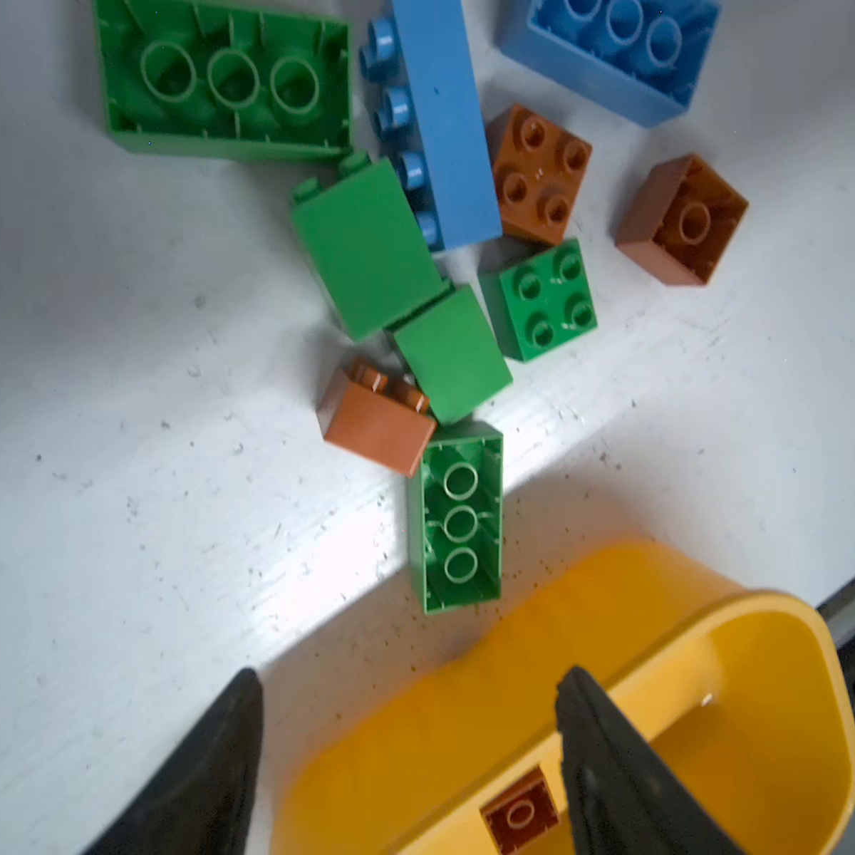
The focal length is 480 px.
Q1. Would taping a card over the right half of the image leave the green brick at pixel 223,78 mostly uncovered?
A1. yes

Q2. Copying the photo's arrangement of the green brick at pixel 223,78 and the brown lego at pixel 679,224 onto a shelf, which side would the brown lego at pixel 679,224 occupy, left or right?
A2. right

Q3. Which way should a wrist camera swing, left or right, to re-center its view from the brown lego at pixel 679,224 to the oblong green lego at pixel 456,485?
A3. left

